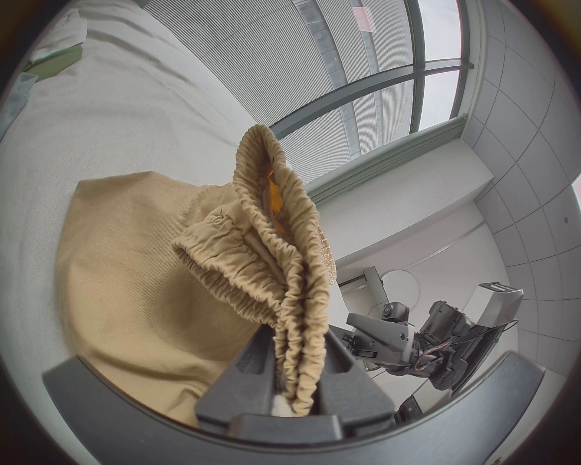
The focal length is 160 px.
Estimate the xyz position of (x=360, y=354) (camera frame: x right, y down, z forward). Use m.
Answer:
(0.098, 0.168, 0.171)

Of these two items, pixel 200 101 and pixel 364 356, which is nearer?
pixel 364 356

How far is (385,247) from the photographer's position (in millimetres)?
2059

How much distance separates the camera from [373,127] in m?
1.276

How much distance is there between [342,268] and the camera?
2.347 meters

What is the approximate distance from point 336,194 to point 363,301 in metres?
1.673

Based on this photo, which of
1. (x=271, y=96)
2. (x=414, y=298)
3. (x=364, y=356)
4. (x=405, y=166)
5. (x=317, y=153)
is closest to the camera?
(x=364, y=356)

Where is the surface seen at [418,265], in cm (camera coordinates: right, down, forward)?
(195.3, 49.0, 194.2)

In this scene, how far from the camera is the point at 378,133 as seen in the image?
1347mm

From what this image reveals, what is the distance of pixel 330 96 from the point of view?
98.8 centimetres

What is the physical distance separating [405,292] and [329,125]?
243.2 cm

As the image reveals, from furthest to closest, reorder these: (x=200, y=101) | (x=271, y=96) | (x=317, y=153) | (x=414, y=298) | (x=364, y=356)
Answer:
1. (x=414, y=298)
2. (x=317, y=153)
3. (x=271, y=96)
4. (x=200, y=101)
5. (x=364, y=356)

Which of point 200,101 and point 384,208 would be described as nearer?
point 200,101

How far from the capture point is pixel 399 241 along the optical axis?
2.068 meters

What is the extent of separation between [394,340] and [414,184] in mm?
2146

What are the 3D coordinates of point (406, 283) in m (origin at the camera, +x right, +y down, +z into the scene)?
(1.758, 0.760, 1.982)

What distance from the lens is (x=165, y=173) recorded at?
18.6cm

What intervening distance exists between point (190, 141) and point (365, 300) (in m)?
2.644

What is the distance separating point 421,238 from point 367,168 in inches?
56.45

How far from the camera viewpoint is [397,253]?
211.0cm

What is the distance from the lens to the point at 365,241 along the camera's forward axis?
5.699 feet

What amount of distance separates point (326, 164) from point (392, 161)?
0.854m

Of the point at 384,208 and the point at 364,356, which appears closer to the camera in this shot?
the point at 364,356
